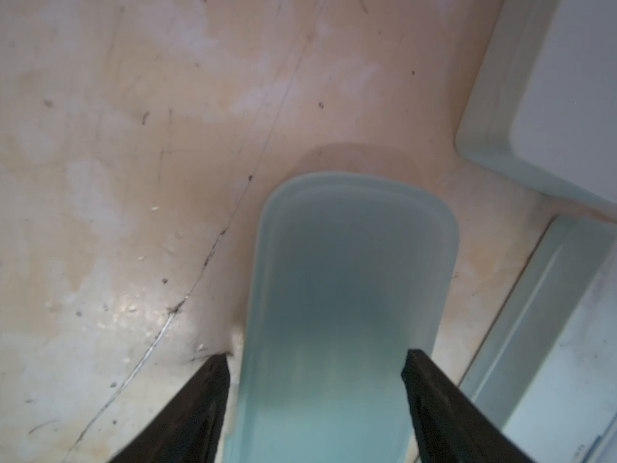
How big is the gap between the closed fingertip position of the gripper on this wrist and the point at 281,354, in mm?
15

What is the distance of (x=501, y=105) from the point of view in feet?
0.278

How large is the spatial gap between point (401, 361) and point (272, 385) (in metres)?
0.056

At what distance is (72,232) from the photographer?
8.3 cm

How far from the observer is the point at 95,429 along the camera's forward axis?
9.8 cm

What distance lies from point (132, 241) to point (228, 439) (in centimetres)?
8.2

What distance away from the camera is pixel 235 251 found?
9.5 cm

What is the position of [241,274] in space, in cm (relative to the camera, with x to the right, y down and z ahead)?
(-2.5, 1.5, 9.7)

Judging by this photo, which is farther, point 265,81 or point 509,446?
point 265,81

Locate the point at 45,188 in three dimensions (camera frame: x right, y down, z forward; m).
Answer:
(-0.079, -0.012, 0.079)

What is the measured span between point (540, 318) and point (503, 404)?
39 mm

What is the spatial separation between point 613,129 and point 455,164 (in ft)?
0.170

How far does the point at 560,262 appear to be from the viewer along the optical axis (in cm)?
11.4

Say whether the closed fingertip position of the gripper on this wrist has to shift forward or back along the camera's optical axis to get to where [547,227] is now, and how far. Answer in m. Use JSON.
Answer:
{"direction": "forward", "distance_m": 0.026}

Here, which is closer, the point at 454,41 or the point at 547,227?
the point at 454,41

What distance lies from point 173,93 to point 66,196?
0.044 m

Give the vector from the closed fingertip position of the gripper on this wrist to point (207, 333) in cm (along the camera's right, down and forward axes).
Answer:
(-4.0, -1.4, 0.3)

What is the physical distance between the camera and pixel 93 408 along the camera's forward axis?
0.316 ft

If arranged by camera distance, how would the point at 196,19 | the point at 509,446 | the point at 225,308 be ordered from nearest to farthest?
1. the point at 509,446
2. the point at 196,19
3. the point at 225,308

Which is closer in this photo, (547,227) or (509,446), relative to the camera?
(509,446)

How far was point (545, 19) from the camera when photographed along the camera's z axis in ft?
0.256

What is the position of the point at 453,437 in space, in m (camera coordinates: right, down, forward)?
(0.034, 0.045, 0.061)

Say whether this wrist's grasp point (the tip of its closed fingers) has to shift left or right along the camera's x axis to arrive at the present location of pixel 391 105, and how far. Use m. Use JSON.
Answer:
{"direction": "right", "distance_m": 0.028}

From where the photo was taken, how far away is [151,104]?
0.261ft

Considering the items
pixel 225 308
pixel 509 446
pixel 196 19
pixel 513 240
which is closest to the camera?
pixel 509 446

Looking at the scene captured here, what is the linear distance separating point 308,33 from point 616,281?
0.502 feet

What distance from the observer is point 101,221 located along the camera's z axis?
0.275 ft
